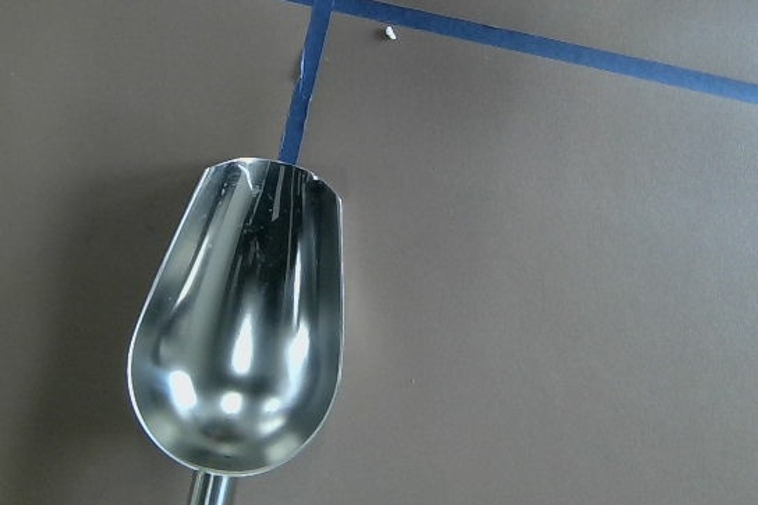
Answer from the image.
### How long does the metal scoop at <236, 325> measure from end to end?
About 15.1 cm

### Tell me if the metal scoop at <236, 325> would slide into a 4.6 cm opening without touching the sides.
No

